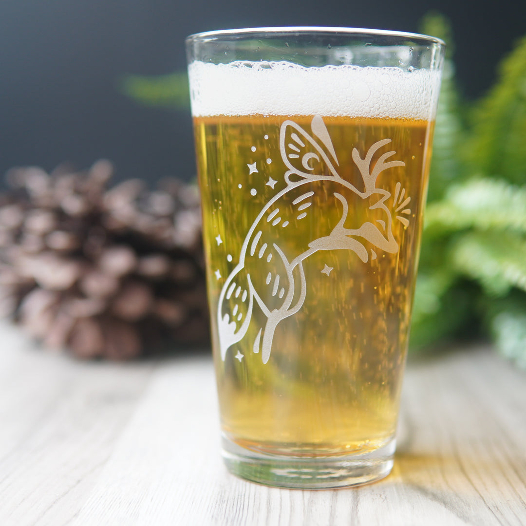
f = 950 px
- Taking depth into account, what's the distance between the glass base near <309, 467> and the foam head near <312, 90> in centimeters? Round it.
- 13 cm
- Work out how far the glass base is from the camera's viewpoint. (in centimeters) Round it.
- 33 cm
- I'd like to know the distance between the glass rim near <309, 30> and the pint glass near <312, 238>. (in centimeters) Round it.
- 7 cm
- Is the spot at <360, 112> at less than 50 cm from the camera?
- yes
